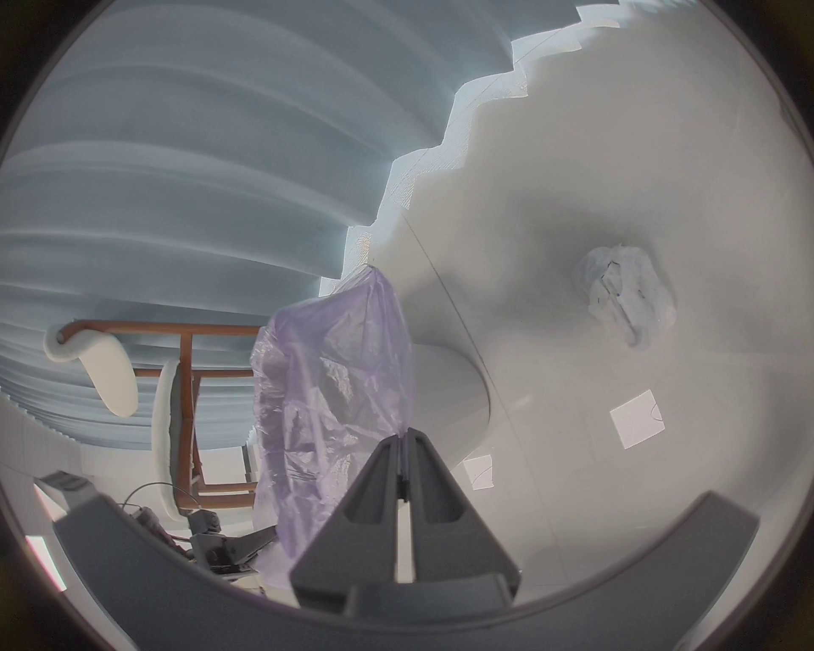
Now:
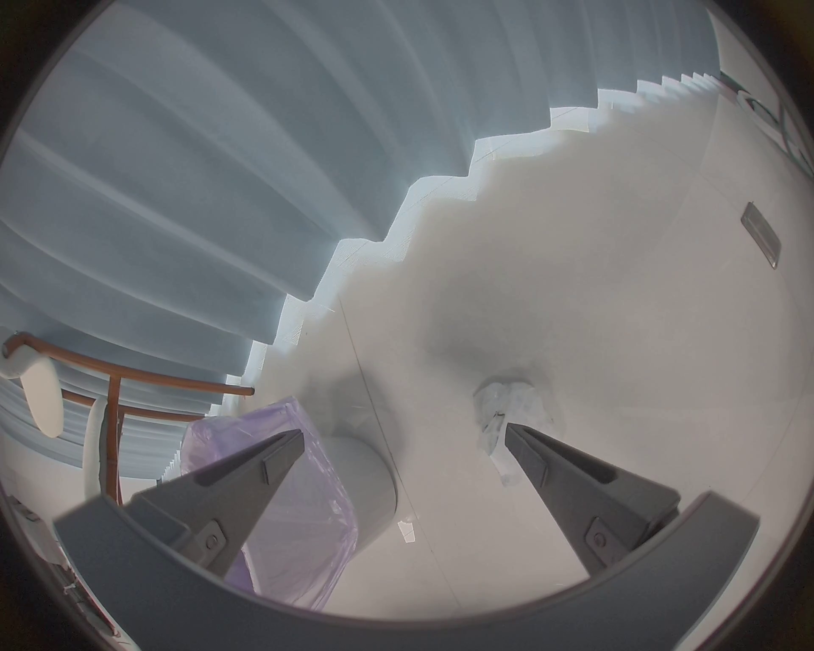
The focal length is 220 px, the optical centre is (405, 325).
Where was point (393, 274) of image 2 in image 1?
[457, 176]
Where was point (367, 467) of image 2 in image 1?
[456, 367]
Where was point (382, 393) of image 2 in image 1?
[464, 292]
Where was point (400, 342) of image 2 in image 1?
[476, 236]
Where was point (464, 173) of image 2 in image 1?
[510, 68]
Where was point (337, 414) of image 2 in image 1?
[416, 327]
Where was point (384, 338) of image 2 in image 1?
[459, 237]
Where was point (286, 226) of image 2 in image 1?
[339, 149]
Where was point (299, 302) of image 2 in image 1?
[362, 228]
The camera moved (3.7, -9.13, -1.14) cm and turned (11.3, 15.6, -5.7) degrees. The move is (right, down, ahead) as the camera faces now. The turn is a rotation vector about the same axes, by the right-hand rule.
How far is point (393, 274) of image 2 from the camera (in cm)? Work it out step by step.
In image 1: (457, 176)
Lens distortion: too large to triangulate
Depth by eye ≈ 42.2 cm
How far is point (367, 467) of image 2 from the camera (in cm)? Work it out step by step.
In image 1: (456, 367)
Lens distortion: too large to triangulate
Depth by eye ≈ 27.8 cm
